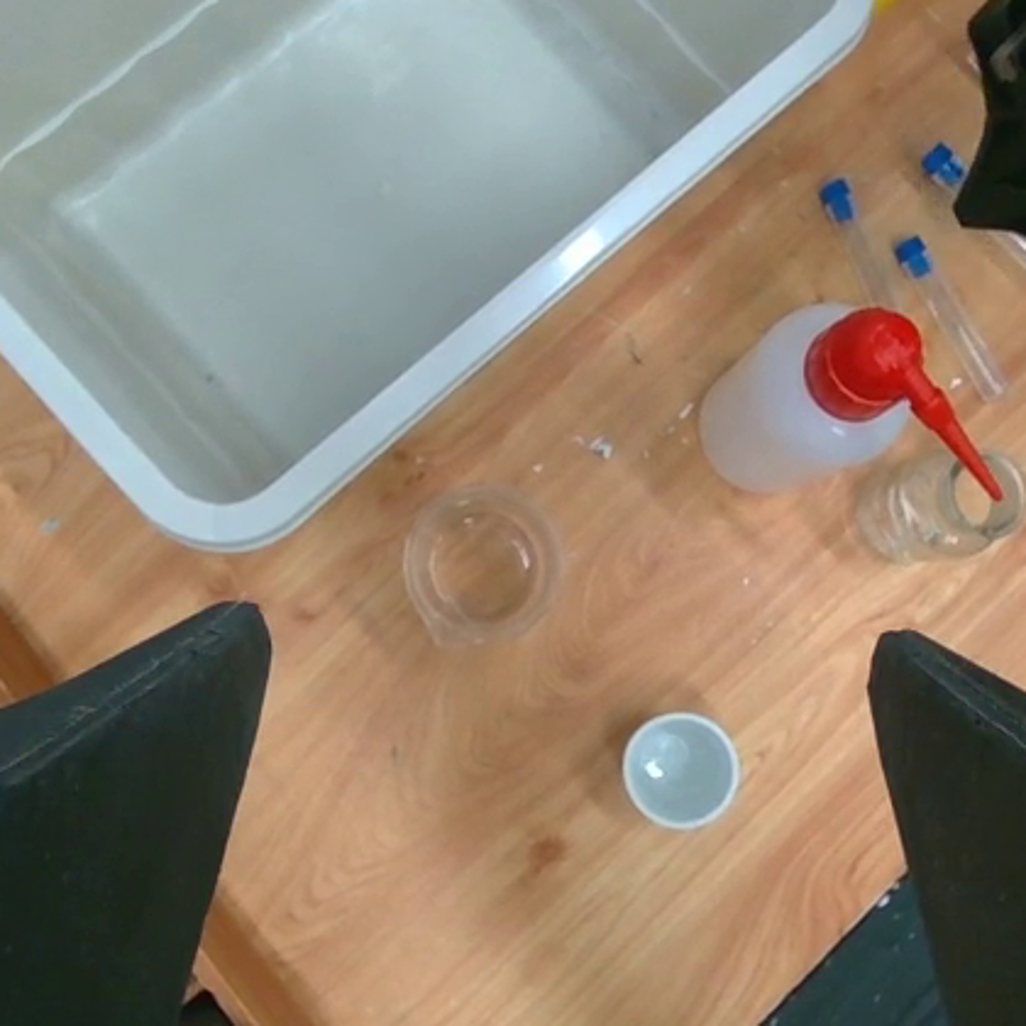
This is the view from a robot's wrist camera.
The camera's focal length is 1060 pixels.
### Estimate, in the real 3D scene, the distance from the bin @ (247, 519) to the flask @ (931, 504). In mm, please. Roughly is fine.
257 millimeters

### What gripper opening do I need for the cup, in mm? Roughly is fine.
46 millimeters

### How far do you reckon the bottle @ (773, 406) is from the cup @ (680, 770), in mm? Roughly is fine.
154 millimeters

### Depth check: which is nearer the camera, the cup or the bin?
the bin

